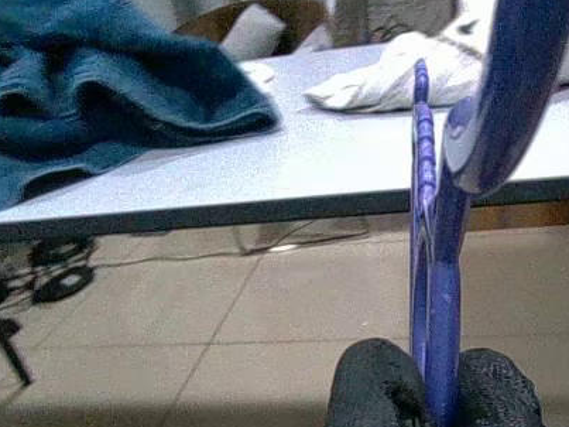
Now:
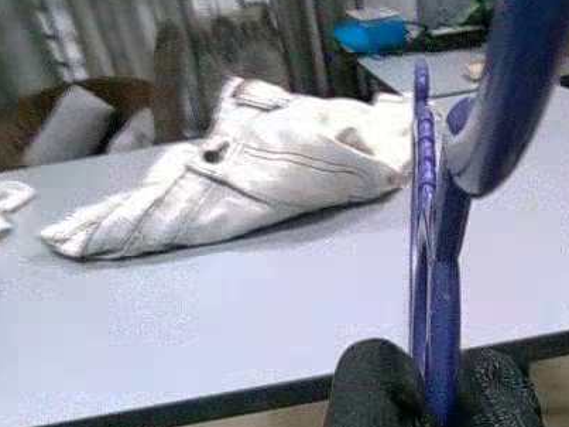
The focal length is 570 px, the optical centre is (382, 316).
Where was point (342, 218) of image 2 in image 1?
[566, 92]
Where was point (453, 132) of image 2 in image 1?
on the gripper
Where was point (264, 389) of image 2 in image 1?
[538, 182]
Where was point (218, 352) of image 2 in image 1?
hidden
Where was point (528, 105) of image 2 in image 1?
on the gripper
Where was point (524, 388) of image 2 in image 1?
on the gripper
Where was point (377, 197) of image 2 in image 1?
out of view
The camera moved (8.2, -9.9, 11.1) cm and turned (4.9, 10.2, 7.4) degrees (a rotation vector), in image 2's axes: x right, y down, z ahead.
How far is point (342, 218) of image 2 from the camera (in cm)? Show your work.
Match in image 1: (566, 92)
Lens distortion: small
Corrected for the turn = (566, 92) rotated by (-4.9, -10.2, -7.4) degrees = (431, 139)
Parallax in x = 431 - 342 = 89 px
Pixels from centre = 431 - 382 = 49 px
Depth = (focal length * move right - pixels from centre * move ahead) / parallax = (570 * 8.2 - 49 * 11.1) / 89 = (4674 - 543.9) / 89 = 4130.1 / 89 = 46.4 cm
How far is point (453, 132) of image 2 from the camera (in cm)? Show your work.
Match in image 1: it moves with the camera, so can't triangulate
Depth ~ 6.3 cm
